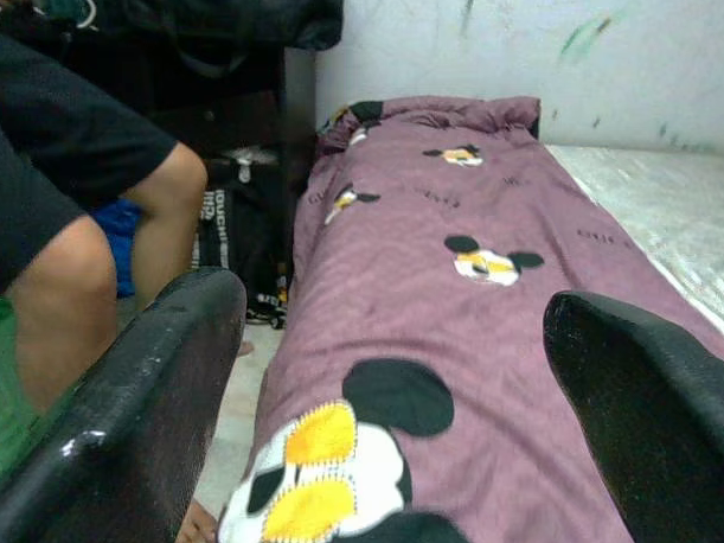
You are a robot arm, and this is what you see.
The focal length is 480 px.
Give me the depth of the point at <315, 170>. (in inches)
49.4
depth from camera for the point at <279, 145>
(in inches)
40.9
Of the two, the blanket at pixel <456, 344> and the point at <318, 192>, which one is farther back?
point at <318, 192>
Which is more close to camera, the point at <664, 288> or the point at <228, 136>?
point at <664, 288>
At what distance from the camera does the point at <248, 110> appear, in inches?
38.9
